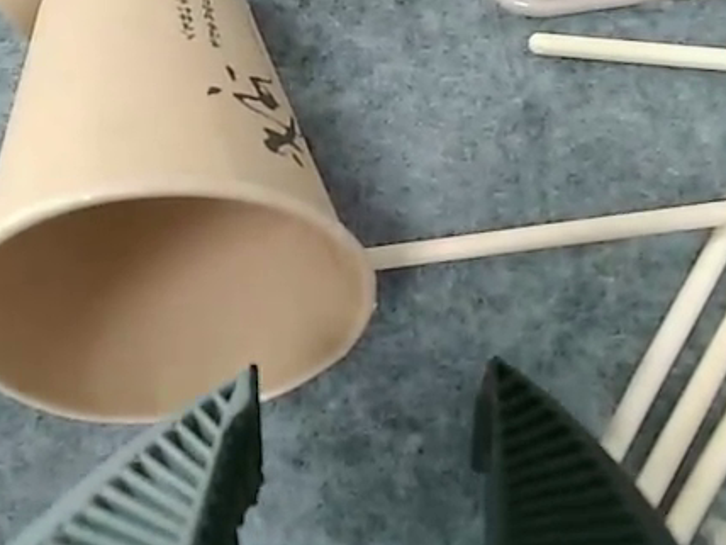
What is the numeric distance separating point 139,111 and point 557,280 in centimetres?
9.8

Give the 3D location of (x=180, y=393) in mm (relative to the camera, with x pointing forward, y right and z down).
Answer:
(170, -41, 27)

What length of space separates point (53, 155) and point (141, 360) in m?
0.065

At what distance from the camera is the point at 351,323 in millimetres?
154

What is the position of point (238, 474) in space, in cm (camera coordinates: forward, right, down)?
(10.9, -1.8, 2.9)

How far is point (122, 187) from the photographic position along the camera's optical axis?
4.32 inches

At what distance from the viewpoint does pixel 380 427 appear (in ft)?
0.559

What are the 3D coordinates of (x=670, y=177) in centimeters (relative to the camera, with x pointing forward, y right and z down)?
(18.2, 7.2, -2.2)

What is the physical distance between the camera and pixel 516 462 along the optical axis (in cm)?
10.4

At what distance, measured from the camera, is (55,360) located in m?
0.156

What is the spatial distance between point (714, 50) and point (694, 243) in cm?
4.8

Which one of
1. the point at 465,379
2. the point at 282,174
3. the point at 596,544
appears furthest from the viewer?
the point at 465,379

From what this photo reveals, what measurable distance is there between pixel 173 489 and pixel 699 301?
0.120m

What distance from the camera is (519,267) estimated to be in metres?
0.175

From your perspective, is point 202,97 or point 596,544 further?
point 202,97

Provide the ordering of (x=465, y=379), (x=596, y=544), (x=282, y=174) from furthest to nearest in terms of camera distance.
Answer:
(x=465, y=379), (x=282, y=174), (x=596, y=544)

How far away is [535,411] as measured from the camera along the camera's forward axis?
0.116 meters

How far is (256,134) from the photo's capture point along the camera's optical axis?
0.130 m

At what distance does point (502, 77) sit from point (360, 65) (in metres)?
0.038

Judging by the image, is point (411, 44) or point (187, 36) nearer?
point (187, 36)

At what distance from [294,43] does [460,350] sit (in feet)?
0.320

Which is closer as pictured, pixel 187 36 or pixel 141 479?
pixel 141 479

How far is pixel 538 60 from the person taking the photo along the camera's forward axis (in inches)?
7.79
